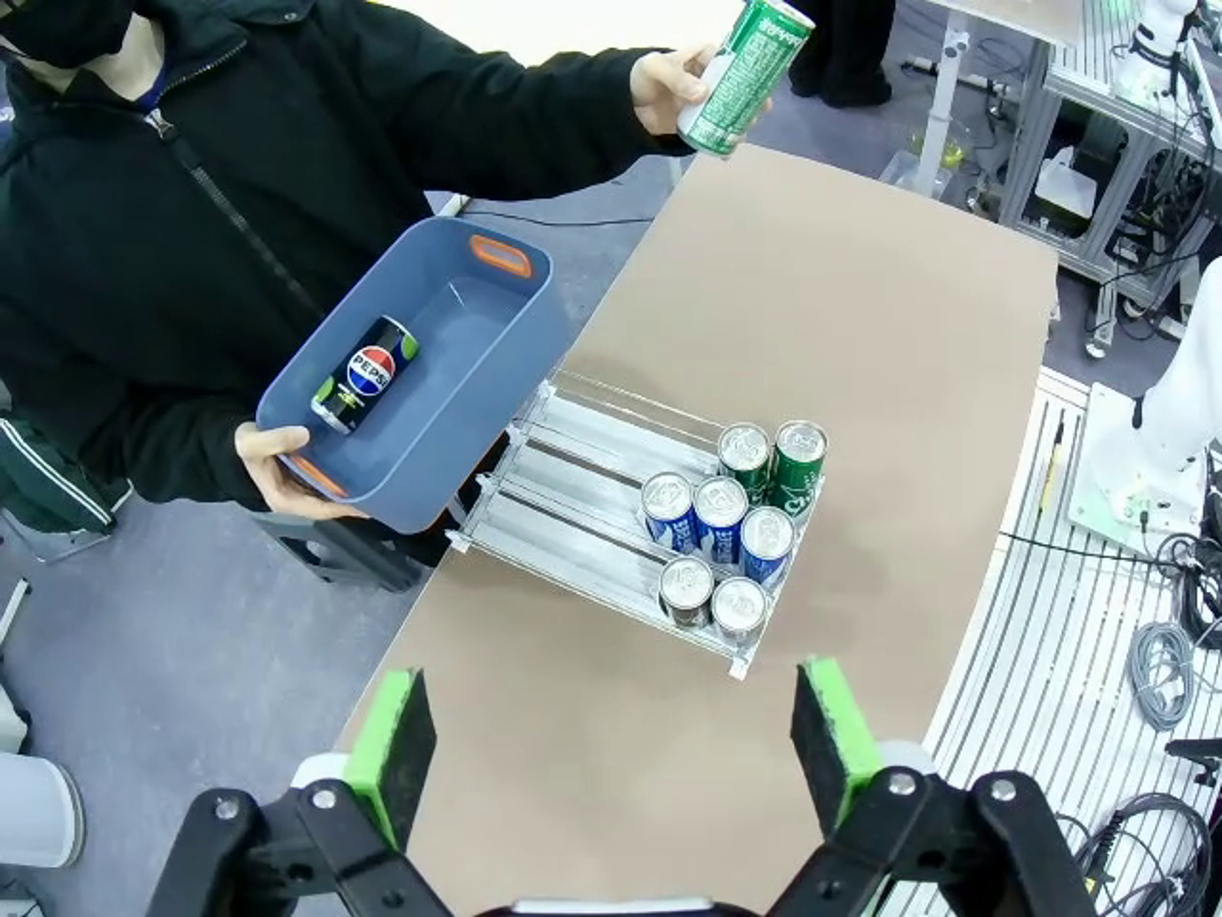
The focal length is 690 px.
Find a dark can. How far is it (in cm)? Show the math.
Pixel: (358, 383)
Edges: (326, 421), (403, 328)
Apparent size = sqrt((403 - 326)**2 + (421 - 328)**2) = 121 px
Actual size ~ 11.9 cm
Distance = focal length * actual size / apparent size = 690 * 11.9 / 121 = 67.9 cm
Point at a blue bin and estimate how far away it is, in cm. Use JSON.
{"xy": [468, 287], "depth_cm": 71.1}
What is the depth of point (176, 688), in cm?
173.3
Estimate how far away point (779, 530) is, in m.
0.626
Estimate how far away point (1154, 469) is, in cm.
72.0
